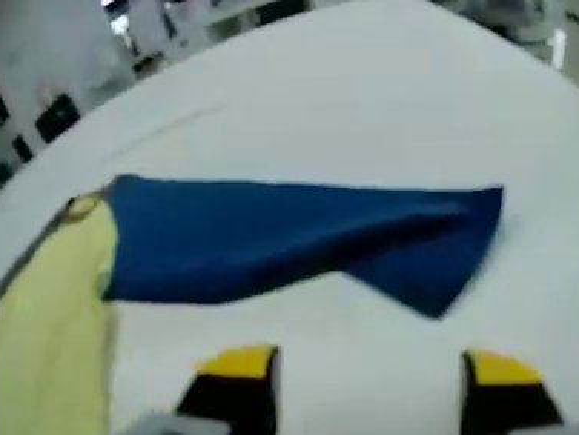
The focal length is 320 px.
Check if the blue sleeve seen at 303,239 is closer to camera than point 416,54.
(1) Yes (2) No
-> (1) Yes
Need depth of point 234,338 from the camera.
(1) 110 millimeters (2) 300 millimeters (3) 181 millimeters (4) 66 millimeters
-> (3) 181 millimeters
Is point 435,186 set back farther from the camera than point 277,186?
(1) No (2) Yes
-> (1) No
